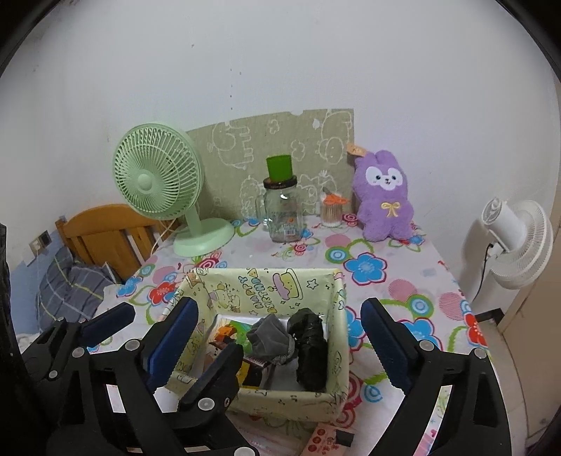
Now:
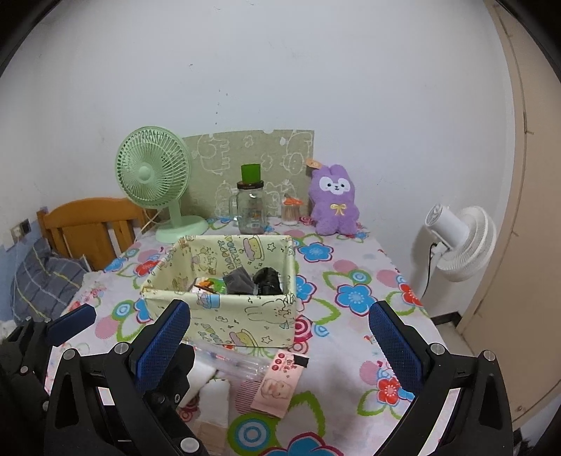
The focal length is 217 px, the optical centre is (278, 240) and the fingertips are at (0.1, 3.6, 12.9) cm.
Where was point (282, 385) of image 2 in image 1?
out of view
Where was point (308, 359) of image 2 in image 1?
[353, 435]
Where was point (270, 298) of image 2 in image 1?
[312, 398]
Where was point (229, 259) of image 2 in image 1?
[256, 297]
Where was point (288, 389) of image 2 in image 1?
out of view
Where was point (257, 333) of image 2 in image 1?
[292, 415]
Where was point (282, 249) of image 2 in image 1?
[327, 286]
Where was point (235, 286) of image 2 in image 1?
[263, 350]
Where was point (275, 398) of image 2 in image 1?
out of view
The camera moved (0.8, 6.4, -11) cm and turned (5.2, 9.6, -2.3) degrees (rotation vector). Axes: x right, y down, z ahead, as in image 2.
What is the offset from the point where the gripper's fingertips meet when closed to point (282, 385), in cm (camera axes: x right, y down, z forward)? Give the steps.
Match in image 1: out of view, so can't triangulate
Depth by eye ≈ 20.8 cm
Right of the camera ≈ 0.5 cm
Down from the camera ≈ 16.7 cm
Offset = (right, down, depth) - fingertips = (0.5, 16.7, 20.8) - (0.1, 3.6, 12.9) = (0.4, 13.1, 7.9) cm
Between the fingers? no
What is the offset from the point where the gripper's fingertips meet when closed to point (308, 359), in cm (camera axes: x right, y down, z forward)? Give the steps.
Match in image 1: (353, 435)
Lens distortion: too large to triangulate
Depth by eye ≈ 24.4 cm
Right of the camera ≈ 3.7 cm
Down from the camera ≈ 15.1 cm
Offset = (right, down, depth) - fingertips = (3.7, 15.1, 24.4) - (0.1, 3.6, 12.9) = (3.6, 11.5, 11.5) cm
Between the fingers? no
